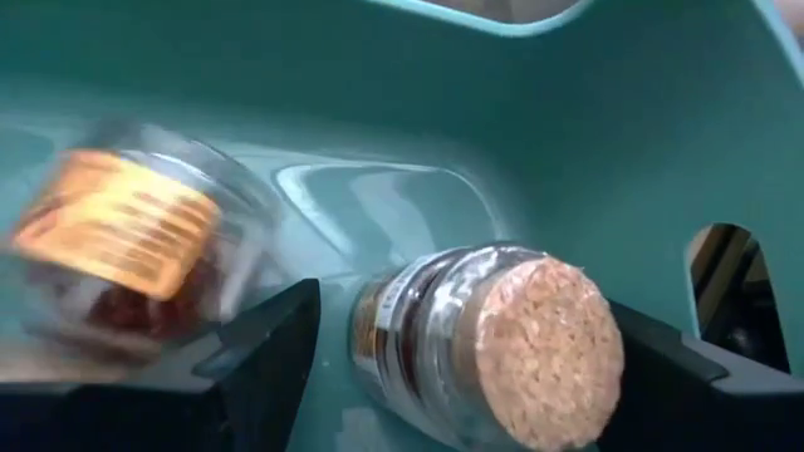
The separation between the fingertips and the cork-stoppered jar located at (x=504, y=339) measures 45 mm.
